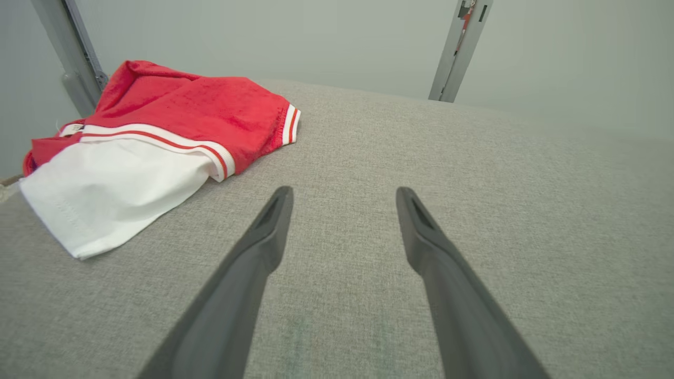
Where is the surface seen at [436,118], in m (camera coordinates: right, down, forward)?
(0.140, -0.088, 0.360)

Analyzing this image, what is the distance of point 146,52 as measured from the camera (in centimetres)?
70.7

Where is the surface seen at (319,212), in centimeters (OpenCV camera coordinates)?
(-1.5, 2.6, 20.9)

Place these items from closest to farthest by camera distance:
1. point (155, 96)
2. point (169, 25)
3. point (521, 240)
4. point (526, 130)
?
point (521, 240) → point (155, 96) → point (526, 130) → point (169, 25)

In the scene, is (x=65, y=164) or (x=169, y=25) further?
(x=169, y=25)

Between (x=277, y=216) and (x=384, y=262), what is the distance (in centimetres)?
11.9

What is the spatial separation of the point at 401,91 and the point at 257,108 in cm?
55.1

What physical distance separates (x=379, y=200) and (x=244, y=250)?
0.163 m

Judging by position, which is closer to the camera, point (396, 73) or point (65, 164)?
point (65, 164)

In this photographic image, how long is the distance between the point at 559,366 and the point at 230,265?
0.659 feet

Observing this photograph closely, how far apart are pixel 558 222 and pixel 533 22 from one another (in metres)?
0.619

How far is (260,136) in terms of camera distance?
0.248 metres

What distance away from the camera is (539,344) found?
0.501 feet

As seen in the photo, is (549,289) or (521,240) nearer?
(549,289)

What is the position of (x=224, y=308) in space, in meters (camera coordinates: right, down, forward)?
(-0.028, 0.032, 0.062)

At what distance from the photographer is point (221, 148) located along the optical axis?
214mm

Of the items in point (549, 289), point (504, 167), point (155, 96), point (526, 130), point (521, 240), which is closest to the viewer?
point (549, 289)

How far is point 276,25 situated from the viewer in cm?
64.0

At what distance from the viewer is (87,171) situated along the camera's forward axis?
0.179 m

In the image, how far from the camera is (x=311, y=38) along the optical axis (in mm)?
654

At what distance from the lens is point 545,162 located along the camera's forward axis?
293mm

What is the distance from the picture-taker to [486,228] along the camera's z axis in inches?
8.31

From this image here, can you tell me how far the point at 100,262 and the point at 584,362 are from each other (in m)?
0.319
